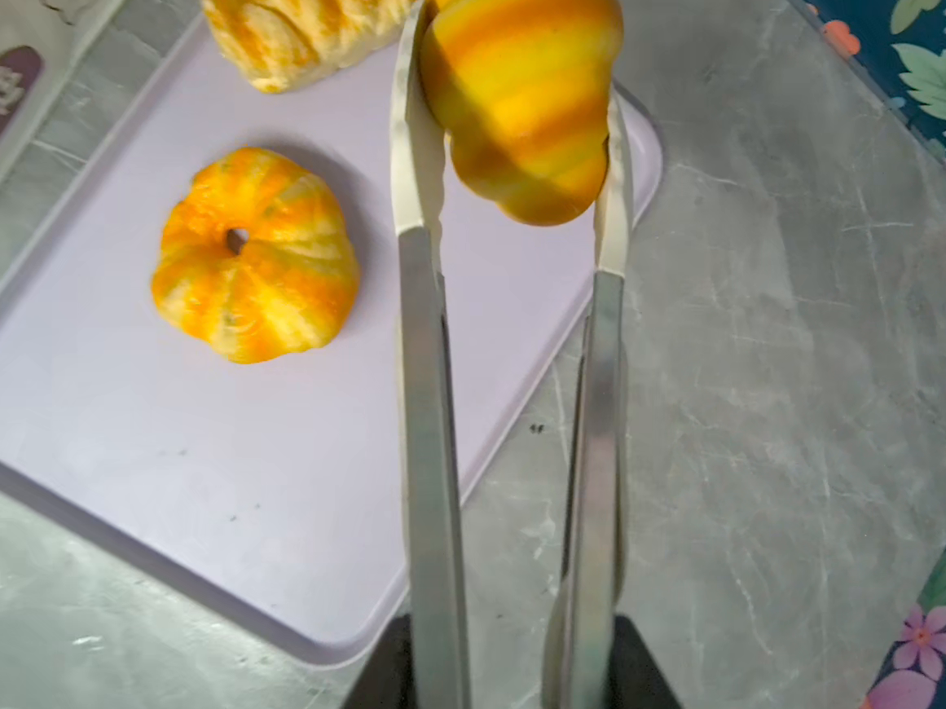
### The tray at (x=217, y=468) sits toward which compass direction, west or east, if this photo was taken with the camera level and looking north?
west

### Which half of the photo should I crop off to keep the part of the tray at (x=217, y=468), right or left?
right

